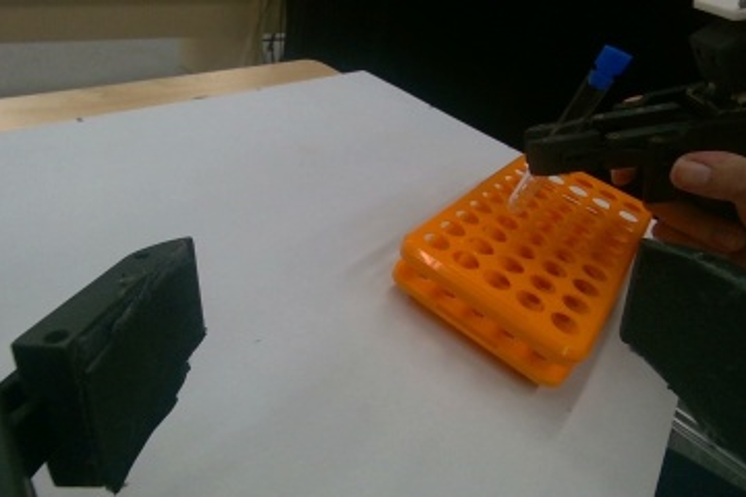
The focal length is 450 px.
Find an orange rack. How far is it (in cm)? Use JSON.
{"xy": [514, 272], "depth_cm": 29.7}
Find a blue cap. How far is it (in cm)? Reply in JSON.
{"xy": [612, 59], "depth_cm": 24.5}
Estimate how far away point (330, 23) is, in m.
1.43
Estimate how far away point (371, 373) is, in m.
0.26
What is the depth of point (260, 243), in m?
0.33
